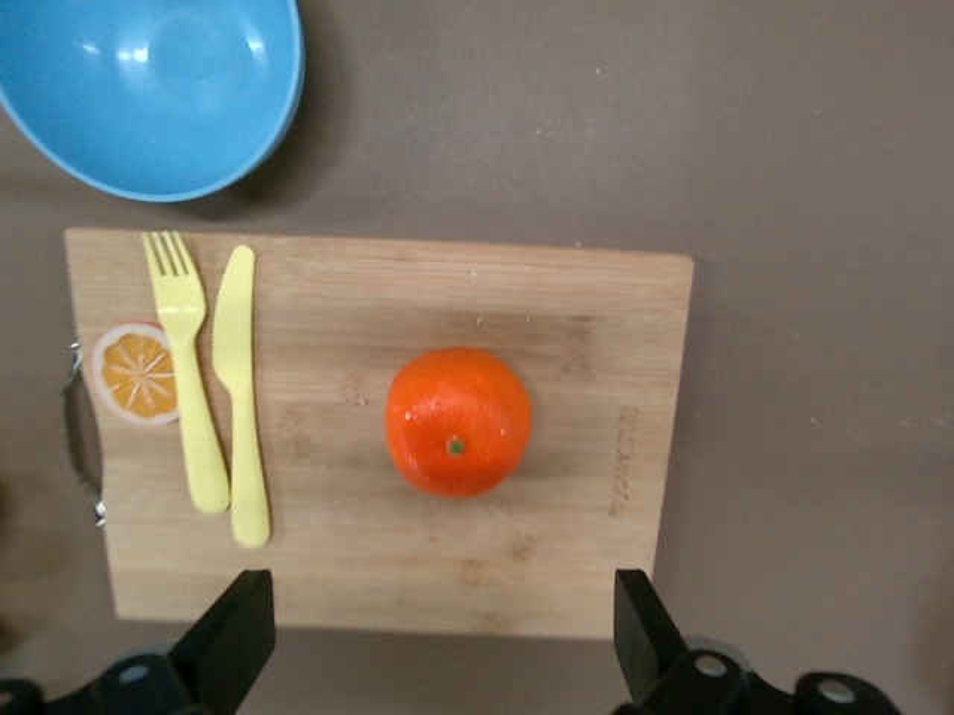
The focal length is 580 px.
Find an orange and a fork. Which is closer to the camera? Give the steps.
Orange: at (458, 416), depth ≈ 26.9 cm
Fork: at (176, 283), depth ≈ 30.1 cm
Compare the depths: 26.9 < 30.1
Closer to the camera: orange
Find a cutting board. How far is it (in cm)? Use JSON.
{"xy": [365, 551], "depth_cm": 34.6}
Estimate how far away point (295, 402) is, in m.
0.323
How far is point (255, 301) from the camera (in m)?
0.308
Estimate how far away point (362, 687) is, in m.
0.384
